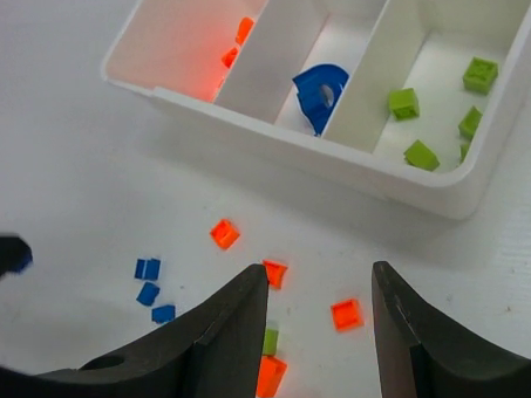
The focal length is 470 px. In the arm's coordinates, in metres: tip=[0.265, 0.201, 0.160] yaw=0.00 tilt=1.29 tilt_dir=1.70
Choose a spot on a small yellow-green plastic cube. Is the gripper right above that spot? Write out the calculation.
Small yellow-green plastic cube: pixel (401, 101)
Spot straight below the gripper: (424, 329)
Gap right in the picture ~ 0.004 m
Gap up in the picture ~ 0.139 m
Picture right, in the arm's axes = (cos(yaw), sin(yaw)) = (cos(0.00), sin(0.00)) = (1.000, 0.000)
Picture up, in the arm's axes = (-sin(yaw), cos(yaw)) = (0.000, 1.000)
Move = gap right * picture right + gap up * picture up = 0.004 * (1.000, 0.000) + 0.139 * (0.000, 1.000) = (0.004, 0.139) m
Goal = tip + move = (0.265, 0.201) + (0.004, 0.139) = (0.269, 0.340) m
Length of the move = sqrt(0.004**2 + 0.139**2) = 0.139 m
Lined up (within 0.02 m)? 0.139 >= 0.02, so no
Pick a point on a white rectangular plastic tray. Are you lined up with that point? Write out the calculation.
White rectangular plastic tray: pixel (399, 9)
Spot straight below the gripper: (424, 329)
Gap right in the picture ~ 0.015 m, ignoring height (the point only appears left of the landing spot because of the viewpoint)
Gap up in the picture ~ 0.178 m
Picture right, in the arm's axes = (cos(yaw), sin(yaw)) = (cos(0.00), sin(0.00)) = (1.000, 0.000)
Picture up, in the arm's axes = (-sin(yaw), cos(yaw)) = (0.000, 1.000)
Move = gap right * picture right + gap up * picture up = 0.015 * (1.000, 0.000) + 0.178 * (0.000, 1.000) = (0.015, 0.178) m
Goal = tip + move = (0.265, 0.201) + (0.015, 0.178) = (0.280, 0.379) m
Length of the move = sqrt(0.015**2 + 0.178**2) = 0.179 m
Lined up (within 0.02 m)? 0.179 >= 0.02, so no
